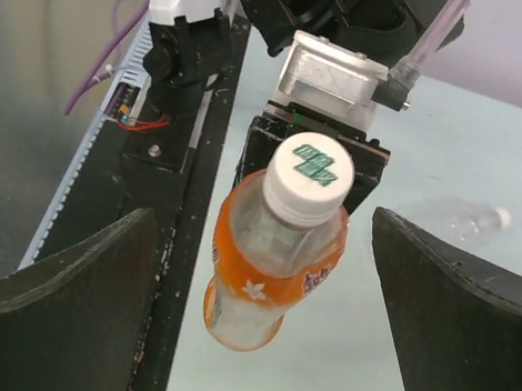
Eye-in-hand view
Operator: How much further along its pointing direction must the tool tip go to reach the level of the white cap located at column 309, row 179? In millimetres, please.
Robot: About 13 millimetres.
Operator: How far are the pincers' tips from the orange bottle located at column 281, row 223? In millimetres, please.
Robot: Something like 18 millimetres.
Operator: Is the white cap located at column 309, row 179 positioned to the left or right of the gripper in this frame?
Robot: Right, no doubt.
